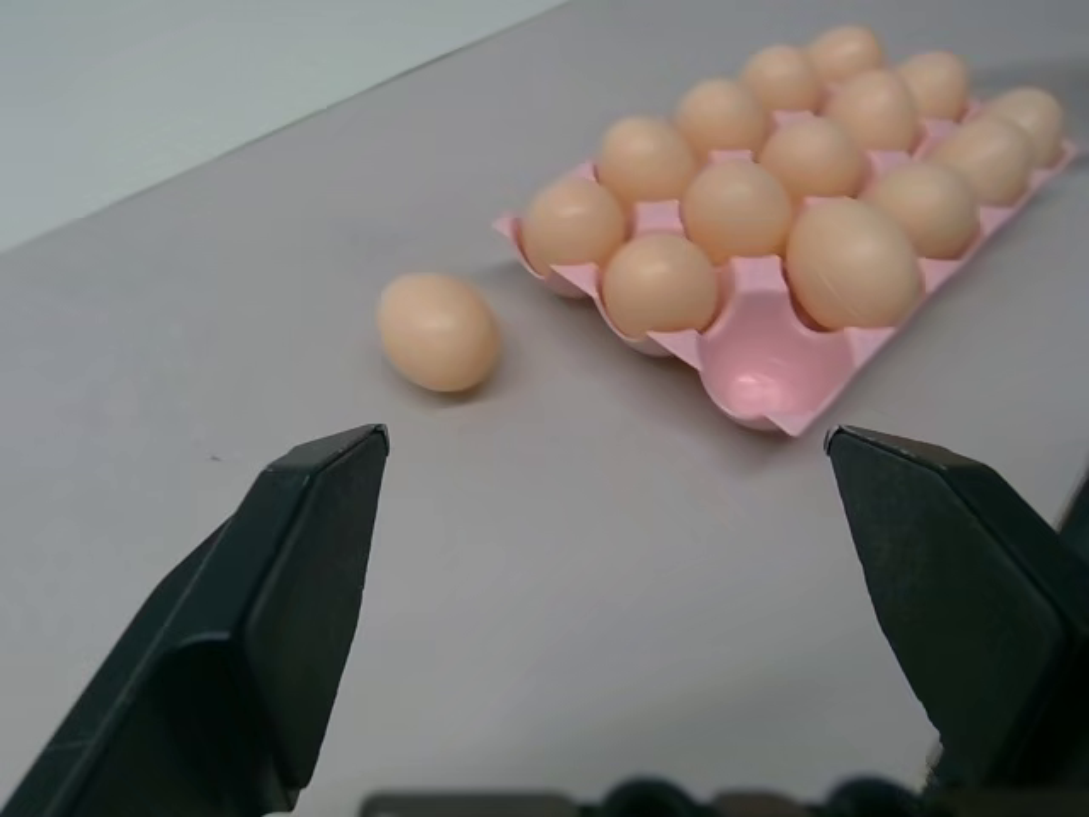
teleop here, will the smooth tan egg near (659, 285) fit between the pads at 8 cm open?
Yes
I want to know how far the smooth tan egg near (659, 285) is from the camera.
21.4 cm
